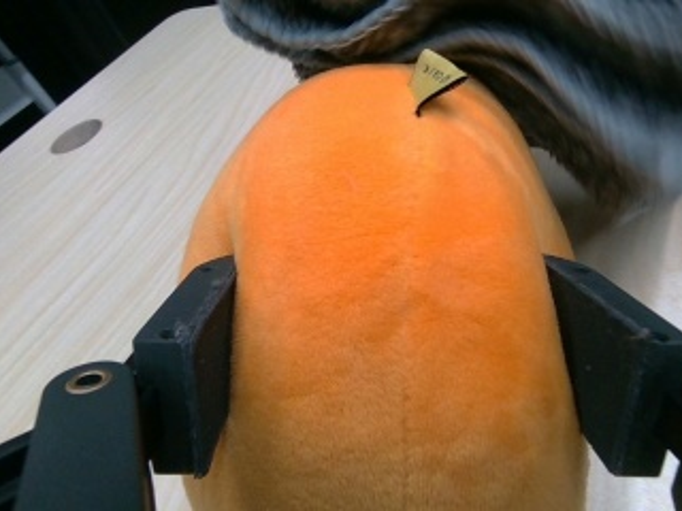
**Is it the spot at <514, 50> or the spot at <5, 252> that's closer to the camera?**
The spot at <514, 50>

**Is it the spot at <20, 77> or the spot at <525, 456> that's closer to the camera?**
The spot at <525, 456>

**Is it the spot at <269, 56> or the spot at <305, 154> that's closer to the camera?**
The spot at <305, 154>

**How much is the distance from the spot at <20, 77> to the spot at <5, 252>?**
71.2 inches

**How far is it from the spot at <305, 154> over to the spot at <525, 456>?**
2.5 inches

**the depth at the spot at <504, 256>?**
3.1 inches

**Could you work out the distance between the spot at <504, 256> and the spot at <514, 50>?**
2.8 inches

